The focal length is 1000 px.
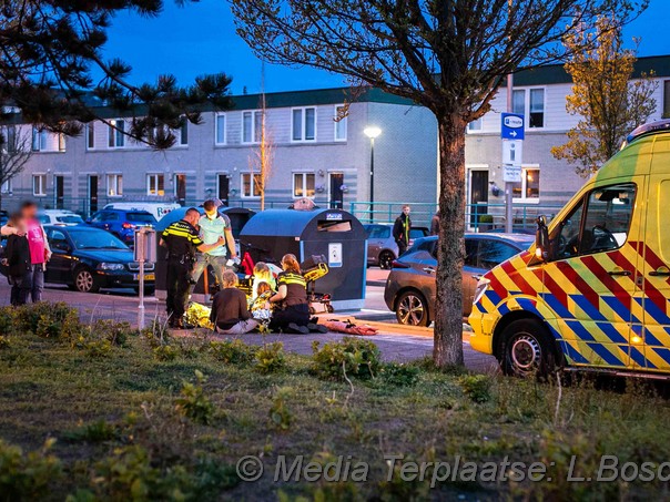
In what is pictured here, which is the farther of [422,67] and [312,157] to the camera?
[312,157]

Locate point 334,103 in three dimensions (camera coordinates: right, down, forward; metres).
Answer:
(-0.03, -6.83, 46.53)

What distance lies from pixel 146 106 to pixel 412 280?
6328 millimetres

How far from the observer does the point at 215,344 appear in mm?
10670

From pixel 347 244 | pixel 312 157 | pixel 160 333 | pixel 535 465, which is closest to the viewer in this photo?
pixel 535 465

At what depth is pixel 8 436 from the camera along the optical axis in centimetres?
653

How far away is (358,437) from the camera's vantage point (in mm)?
6499

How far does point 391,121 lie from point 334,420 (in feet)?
133

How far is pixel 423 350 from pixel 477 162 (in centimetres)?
2838

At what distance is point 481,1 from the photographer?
9.56 meters

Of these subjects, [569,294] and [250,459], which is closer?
[250,459]

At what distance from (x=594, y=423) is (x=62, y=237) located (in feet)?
63.1

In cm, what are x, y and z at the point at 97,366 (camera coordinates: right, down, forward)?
(-231, 112, 978)

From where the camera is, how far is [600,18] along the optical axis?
11.9 m

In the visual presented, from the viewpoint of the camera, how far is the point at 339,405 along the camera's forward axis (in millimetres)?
7699

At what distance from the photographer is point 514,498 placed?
17.3ft

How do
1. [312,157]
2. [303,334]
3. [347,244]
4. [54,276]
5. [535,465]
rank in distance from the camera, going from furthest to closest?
[312,157] → [54,276] → [347,244] → [303,334] → [535,465]

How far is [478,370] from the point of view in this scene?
11087 millimetres

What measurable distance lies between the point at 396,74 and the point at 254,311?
5748 millimetres

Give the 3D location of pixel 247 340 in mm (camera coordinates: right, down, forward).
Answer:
(-1185, 1223, 13677)

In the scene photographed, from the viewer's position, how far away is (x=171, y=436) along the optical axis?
628 cm

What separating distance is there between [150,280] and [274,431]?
636 inches

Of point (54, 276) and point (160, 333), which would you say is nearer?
point (160, 333)
